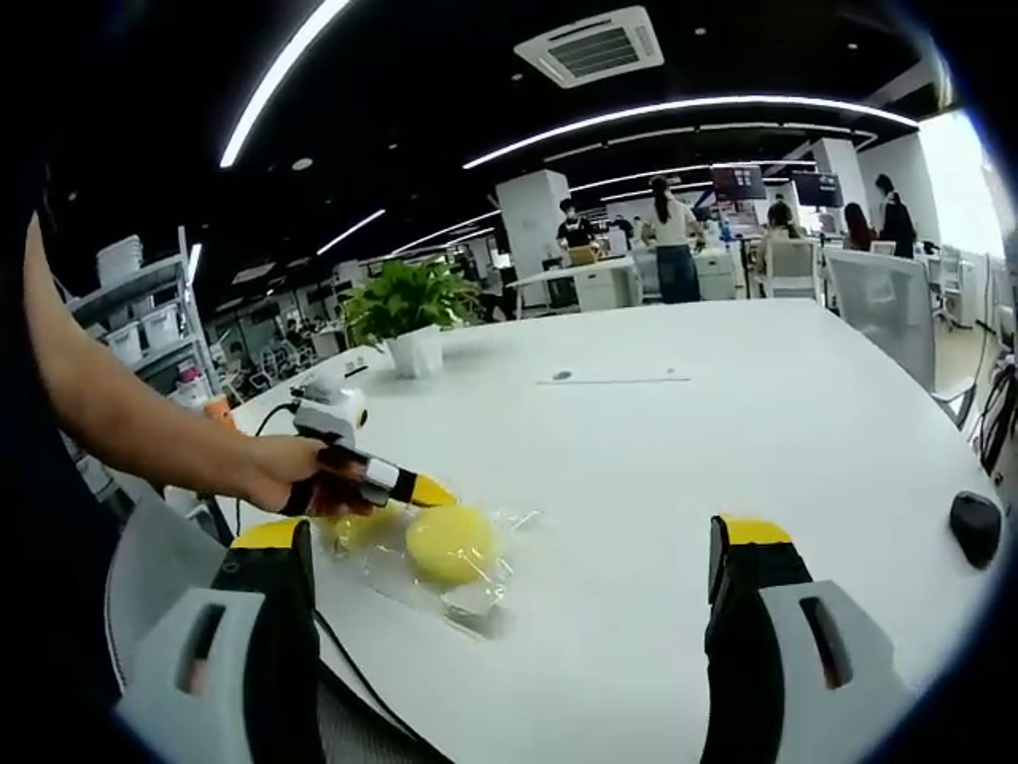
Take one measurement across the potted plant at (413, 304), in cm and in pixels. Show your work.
Real size ≈ 27.0 cm
Edge pixels: (385, 342), (444, 263)
Size in the image = √((444 - 385)² + (342 - 263)²) = 99 px
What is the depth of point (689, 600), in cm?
17.8
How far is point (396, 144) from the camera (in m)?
3.00
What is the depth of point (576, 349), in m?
0.79
